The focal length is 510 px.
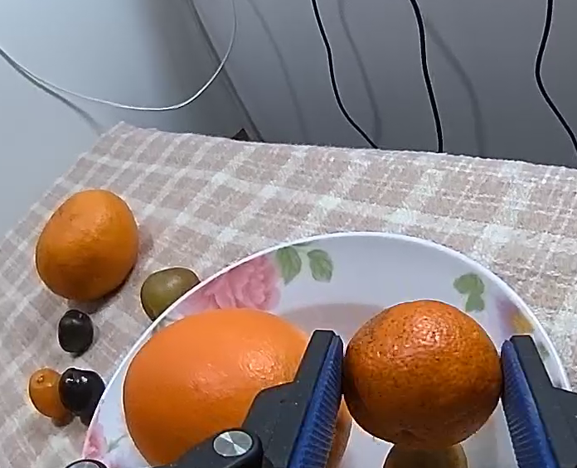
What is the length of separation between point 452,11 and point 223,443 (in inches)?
15.75

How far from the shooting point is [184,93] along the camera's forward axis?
0.621m

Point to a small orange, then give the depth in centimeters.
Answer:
(424,384), 10.3 centimeters

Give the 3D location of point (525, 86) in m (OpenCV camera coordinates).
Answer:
(0.197, -0.128, 0.389)

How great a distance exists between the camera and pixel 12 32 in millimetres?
447

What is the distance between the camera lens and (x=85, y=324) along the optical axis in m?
0.284

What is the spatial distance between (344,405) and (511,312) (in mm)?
58

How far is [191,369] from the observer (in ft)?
0.458

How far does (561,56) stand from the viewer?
0.345 metres

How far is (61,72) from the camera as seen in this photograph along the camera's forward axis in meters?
0.500

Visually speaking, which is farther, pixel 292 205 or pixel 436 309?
pixel 292 205

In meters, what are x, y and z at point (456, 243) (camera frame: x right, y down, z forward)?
(0.074, 0.004, 0.218)

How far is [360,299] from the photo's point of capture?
193mm

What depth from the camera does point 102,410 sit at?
194 mm

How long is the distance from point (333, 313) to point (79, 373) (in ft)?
0.463

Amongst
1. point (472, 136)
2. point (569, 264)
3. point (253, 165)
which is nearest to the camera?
point (569, 264)

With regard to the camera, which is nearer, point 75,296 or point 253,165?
point 75,296

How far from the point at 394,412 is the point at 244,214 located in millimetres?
213
